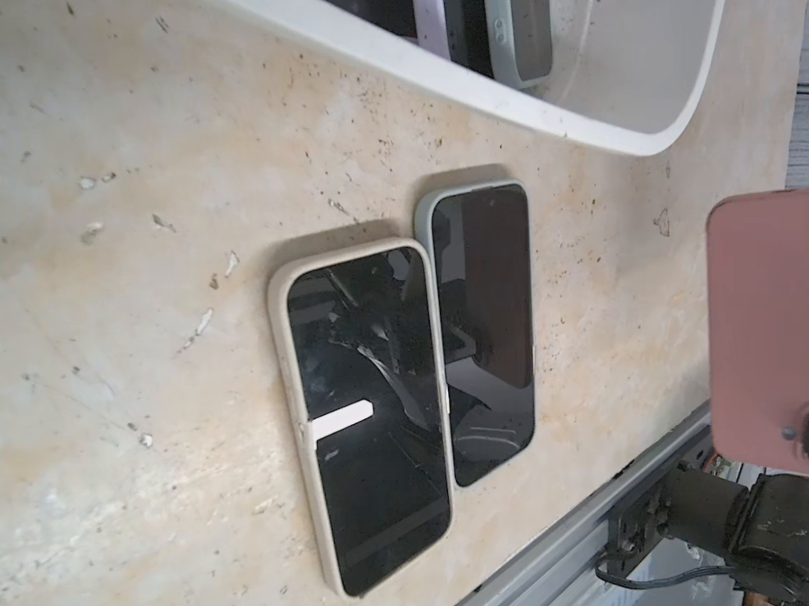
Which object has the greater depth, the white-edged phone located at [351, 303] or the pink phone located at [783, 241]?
the pink phone
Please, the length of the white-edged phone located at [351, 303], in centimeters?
~14.6 cm
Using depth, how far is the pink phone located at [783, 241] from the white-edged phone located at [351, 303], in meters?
~0.216 m
